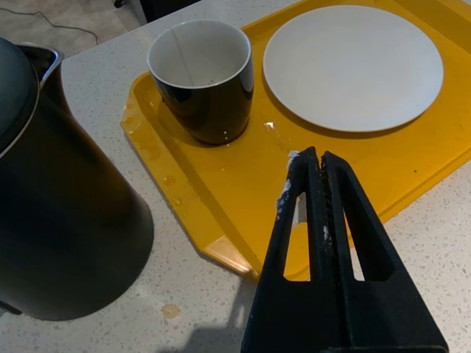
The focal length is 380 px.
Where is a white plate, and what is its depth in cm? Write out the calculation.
Location: (352, 67)
Endpoints: (263, 68), (442, 68)
Apparent span = 442 - 263 = 179 px
True span ≈ 20.5 cm
Distance from the camera = focal length × true span / apparent span = 380 × 20.5 / 179 = 43.5 cm
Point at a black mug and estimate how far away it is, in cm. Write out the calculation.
Location: (200, 52)
Endpoints: (195, 20), (207, 143)
Apparent span = √((207 - 195)² + (143 - 20)²) = 124 px
True span ≈ 11.6 cm
Distance from the camera = focal length × true span / apparent span = 380 × 11.6 / 124 = 35.5 cm
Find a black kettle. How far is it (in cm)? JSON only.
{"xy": [29, 225], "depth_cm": 21.9}
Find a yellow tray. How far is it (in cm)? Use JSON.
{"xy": [218, 181], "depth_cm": 38.0}
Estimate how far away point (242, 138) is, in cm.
40.6
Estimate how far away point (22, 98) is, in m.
0.20
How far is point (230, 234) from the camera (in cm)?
33.5
